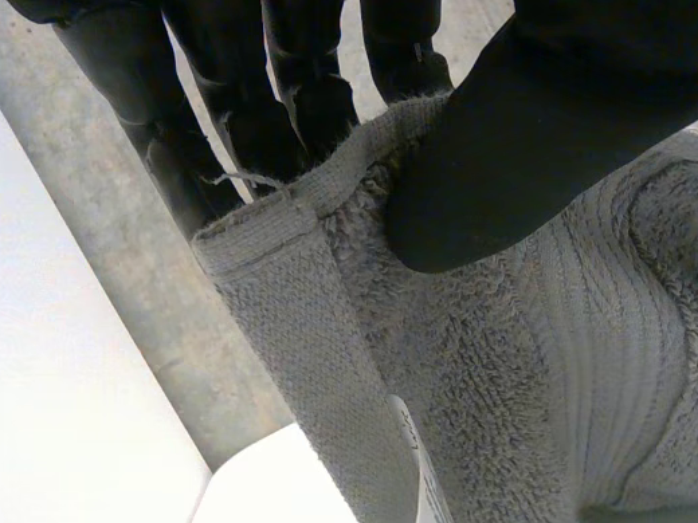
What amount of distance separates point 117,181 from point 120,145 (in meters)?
0.042

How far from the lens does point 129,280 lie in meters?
0.637

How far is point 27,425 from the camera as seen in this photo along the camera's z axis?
1.285 feet

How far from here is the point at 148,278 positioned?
0.638 m

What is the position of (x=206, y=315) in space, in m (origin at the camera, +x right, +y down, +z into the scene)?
(-0.172, 0.066, 0.645)

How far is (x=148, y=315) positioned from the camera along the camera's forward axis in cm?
64.1

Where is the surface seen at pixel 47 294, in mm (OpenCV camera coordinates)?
(-279, 31, 502)

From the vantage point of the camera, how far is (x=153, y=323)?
64.2 cm

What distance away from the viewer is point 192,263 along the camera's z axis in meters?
0.641

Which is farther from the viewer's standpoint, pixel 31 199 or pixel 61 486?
pixel 31 199

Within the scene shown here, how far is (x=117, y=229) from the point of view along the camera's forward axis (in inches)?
24.89

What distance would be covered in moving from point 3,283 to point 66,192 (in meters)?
0.207

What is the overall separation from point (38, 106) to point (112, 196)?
4.94 inches

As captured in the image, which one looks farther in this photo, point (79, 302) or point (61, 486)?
point (79, 302)

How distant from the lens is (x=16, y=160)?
0.576m

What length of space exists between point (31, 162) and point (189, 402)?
1.087 feet

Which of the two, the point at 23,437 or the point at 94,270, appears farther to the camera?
the point at 94,270

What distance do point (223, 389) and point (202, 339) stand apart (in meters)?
0.067

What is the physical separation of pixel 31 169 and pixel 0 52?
13.8 cm

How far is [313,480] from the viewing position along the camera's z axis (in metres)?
0.499

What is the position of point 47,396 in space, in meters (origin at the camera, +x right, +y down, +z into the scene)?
(-0.241, 0.108, 0.429)
